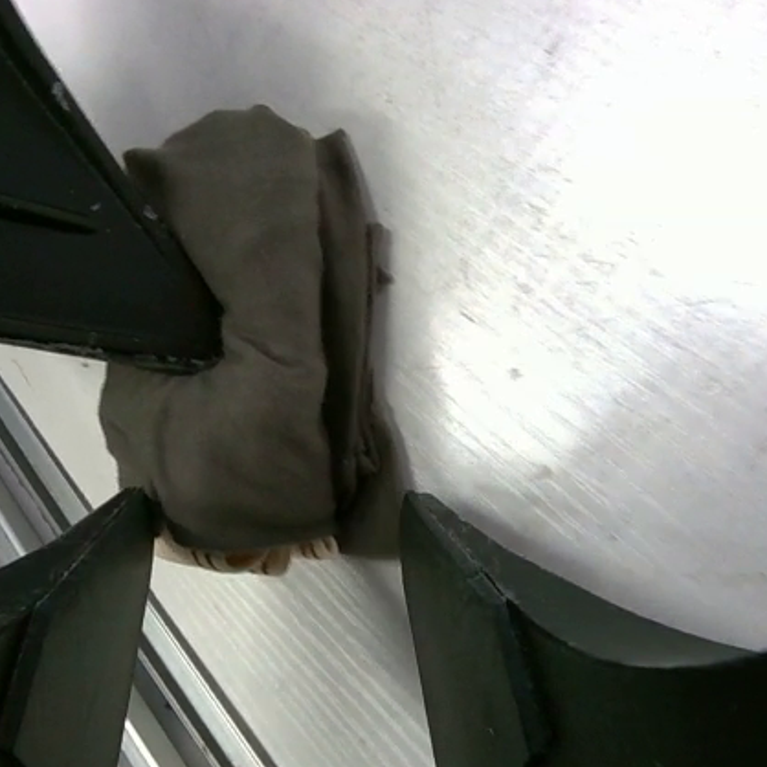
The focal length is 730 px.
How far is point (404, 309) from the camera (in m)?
0.16
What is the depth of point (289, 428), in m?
0.14
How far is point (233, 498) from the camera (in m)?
0.14
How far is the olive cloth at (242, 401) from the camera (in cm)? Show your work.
Real size ≈ 9.8 cm
Edge pixels: (231, 112), (250, 572)
Size in pixels = √((250 − 231)² + (572 − 112)²) = 460 px
Distance from the camera = focal length × real size ÷ size in pixels = 730 × 9.8 ÷ 460 = 15.6 cm
